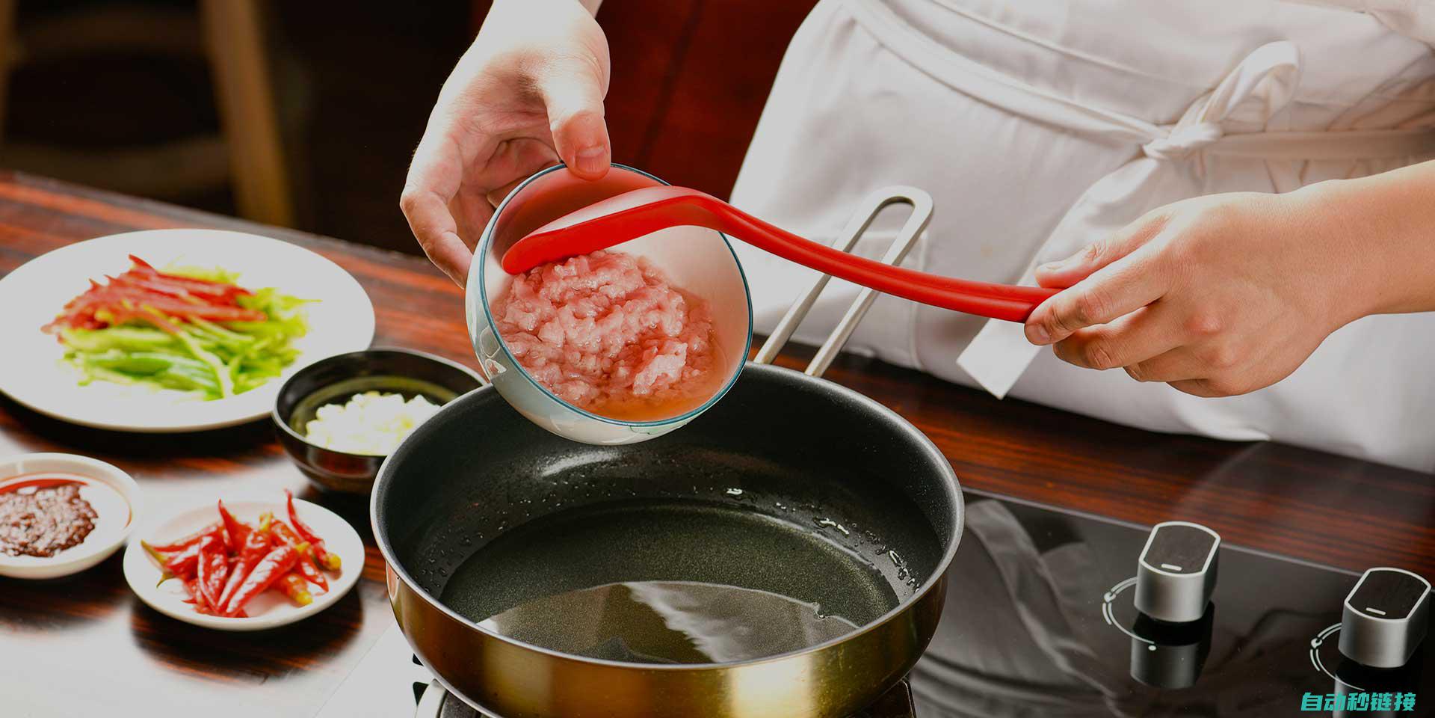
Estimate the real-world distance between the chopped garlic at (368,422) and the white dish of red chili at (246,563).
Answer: Roughly 13.0cm.
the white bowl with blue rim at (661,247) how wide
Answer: Roughly 12.2cm.
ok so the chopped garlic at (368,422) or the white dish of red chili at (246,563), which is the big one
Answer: The white dish of red chili.
